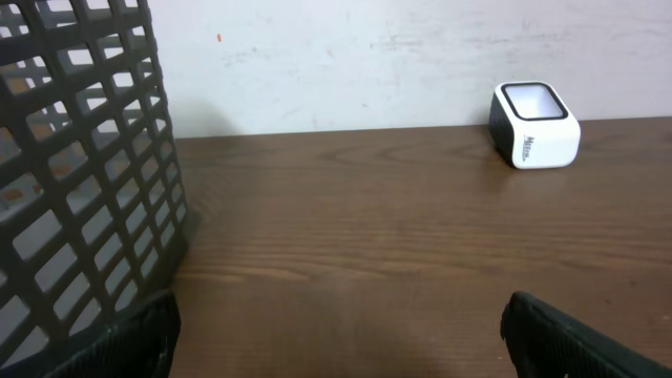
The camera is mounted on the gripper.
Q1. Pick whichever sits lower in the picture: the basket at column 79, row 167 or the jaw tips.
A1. the jaw tips

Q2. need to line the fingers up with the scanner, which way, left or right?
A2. right

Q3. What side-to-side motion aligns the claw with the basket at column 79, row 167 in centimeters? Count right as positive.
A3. -14.3

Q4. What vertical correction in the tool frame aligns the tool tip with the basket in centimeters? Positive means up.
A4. 0.1

